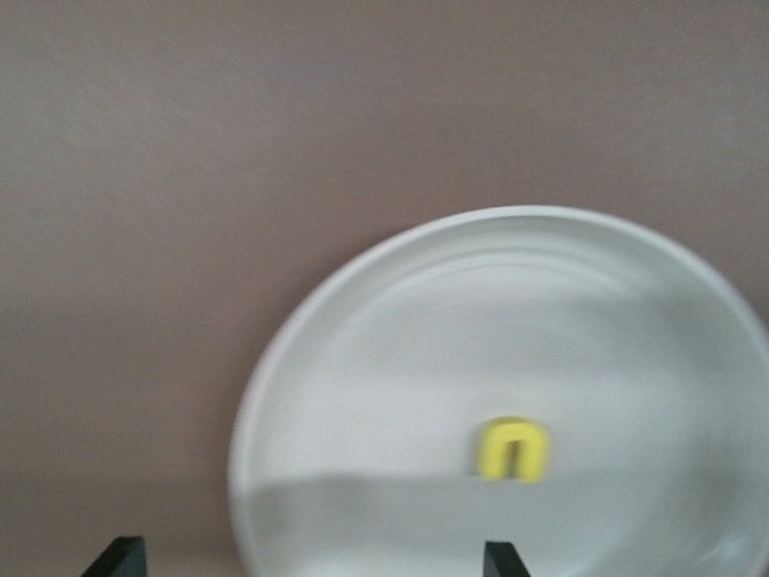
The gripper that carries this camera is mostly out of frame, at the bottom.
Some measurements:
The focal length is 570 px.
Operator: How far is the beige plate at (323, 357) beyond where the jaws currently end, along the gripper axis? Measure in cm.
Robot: about 5.1cm
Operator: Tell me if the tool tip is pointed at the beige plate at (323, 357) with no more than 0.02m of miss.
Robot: no
